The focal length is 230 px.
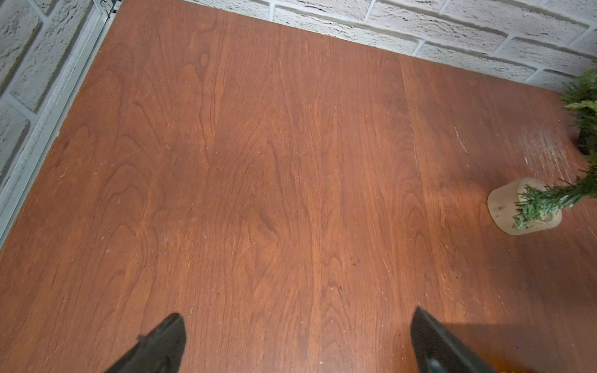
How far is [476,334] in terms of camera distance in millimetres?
302

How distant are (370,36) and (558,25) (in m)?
0.360

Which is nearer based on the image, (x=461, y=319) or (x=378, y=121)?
(x=461, y=319)

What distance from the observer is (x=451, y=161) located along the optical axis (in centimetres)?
39.7

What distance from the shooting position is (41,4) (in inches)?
12.32

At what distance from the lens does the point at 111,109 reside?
0.320 m

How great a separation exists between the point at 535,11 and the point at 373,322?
1.970ft

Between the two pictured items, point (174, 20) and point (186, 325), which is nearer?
point (186, 325)

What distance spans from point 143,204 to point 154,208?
14 mm

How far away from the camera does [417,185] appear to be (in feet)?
1.203

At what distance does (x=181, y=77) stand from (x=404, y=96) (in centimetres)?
38.8

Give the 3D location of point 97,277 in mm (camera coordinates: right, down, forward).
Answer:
(-216, 91, 249)

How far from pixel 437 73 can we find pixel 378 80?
14.6 cm

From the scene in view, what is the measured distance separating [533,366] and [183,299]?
452 millimetres

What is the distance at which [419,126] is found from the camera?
0.413m

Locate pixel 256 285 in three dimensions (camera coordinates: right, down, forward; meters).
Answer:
(-0.050, 0.109, 0.274)

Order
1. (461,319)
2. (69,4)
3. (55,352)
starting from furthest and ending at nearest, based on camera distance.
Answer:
1. (69,4)
2. (461,319)
3. (55,352)

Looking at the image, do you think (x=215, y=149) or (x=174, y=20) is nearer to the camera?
(x=215, y=149)

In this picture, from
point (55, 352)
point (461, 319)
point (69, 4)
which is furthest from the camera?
point (69, 4)

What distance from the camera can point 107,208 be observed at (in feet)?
0.902

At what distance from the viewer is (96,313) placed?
23.8 centimetres

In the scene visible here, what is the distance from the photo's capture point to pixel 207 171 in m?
0.311

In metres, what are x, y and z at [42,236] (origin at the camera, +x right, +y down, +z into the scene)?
(-0.280, 0.051, 0.254)
